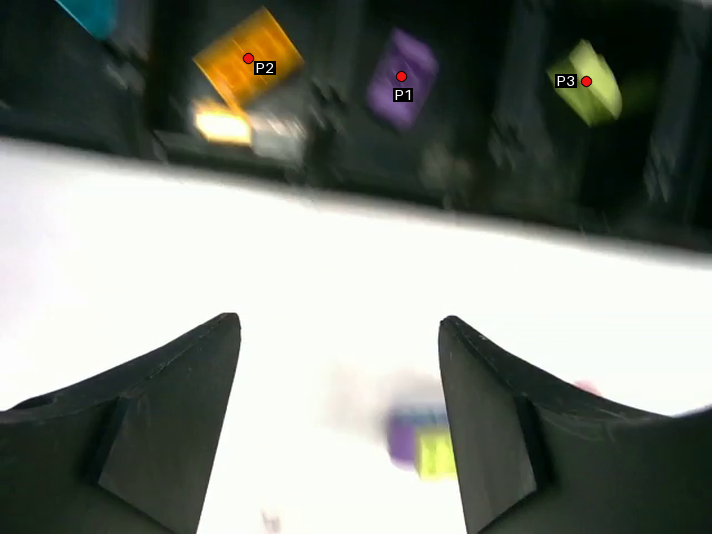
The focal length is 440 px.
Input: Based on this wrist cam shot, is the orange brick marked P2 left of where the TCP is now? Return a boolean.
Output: True
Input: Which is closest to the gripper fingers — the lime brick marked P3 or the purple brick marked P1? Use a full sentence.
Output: Of the lime brick marked P3 and the purple brick marked P1, the manipulator's fingertips sit nearer to the purple brick.
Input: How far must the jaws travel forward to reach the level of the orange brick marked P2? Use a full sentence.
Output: For the fingertips to be even with the orange brick marked P2, the arm must advance 243 mm.
